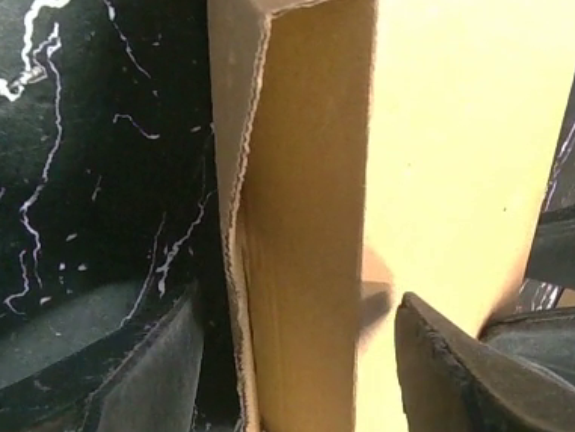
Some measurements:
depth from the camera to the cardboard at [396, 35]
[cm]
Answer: Looks like 10.4 cm.
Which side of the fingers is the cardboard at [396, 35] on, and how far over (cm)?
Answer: Estimate: 1.8 cm right.
